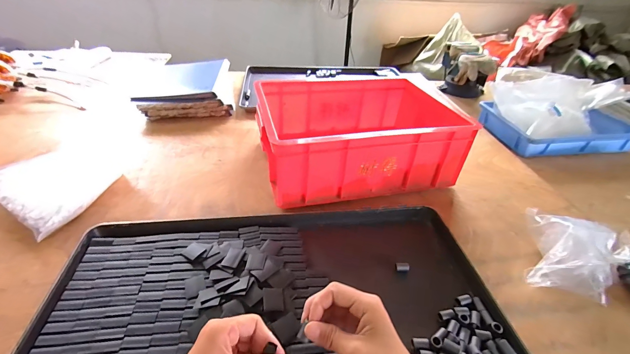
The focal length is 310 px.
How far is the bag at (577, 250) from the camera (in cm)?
49.3
